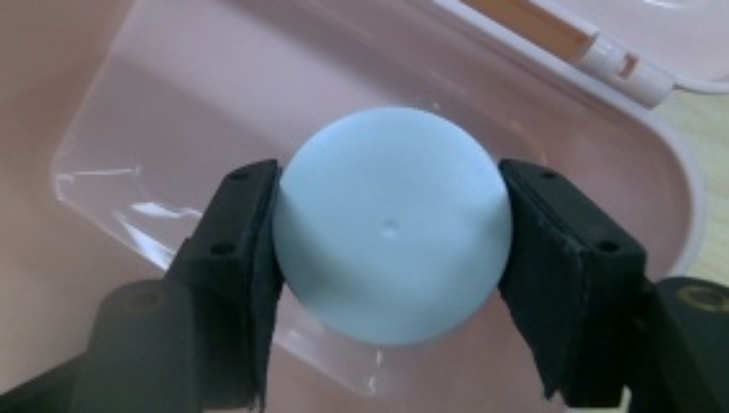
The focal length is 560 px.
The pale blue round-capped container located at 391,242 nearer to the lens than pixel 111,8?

yes

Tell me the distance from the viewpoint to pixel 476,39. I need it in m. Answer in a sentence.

The depth of pixel 476,39 is 0.13 m.

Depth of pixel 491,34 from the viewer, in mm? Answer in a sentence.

Pixel 491,34 appears at a camera distance of 125 mm.

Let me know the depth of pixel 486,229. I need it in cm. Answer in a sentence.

The range from the camera to pixel 486,229 is 9 cm.

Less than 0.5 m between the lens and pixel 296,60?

yes

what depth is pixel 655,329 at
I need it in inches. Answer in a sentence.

Pixel 655,329 sits 3 in from the camera.

